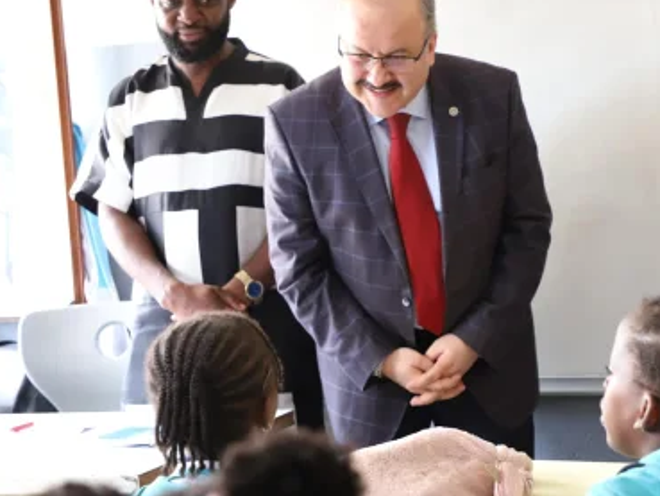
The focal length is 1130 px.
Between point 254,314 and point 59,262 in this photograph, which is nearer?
point 254,314

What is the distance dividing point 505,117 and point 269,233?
49cm

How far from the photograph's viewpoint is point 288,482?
0.52m

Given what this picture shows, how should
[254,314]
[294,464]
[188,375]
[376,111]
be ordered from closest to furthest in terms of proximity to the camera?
[294,464] < [188,375] < [376,111] < [254,314]

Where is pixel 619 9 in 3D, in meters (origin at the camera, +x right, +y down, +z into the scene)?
(0.66, -0.54, 2.50)

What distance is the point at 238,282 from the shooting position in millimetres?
2269

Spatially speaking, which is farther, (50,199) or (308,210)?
(50,199)

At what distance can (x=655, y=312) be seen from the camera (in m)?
1.22

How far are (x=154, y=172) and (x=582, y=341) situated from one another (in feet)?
3.53

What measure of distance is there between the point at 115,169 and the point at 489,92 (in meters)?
0.90

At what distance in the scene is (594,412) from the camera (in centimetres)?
269

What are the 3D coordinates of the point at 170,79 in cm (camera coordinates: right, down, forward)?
(-33, -35, 240)

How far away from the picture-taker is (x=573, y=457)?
266 cm

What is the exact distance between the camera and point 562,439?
2692 mm

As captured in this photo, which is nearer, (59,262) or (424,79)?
(424,79)

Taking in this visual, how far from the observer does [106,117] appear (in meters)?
2.47

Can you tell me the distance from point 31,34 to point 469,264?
1.92 m

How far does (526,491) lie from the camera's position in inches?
59.4

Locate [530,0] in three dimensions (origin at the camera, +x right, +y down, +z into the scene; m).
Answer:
(0.47, -0.58, 2.60)

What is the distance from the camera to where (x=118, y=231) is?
2.43 meters

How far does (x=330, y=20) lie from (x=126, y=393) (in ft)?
3.48

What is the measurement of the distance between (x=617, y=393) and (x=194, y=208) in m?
1.28

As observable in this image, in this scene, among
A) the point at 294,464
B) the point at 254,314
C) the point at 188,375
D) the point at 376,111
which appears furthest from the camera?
the point at 254,314
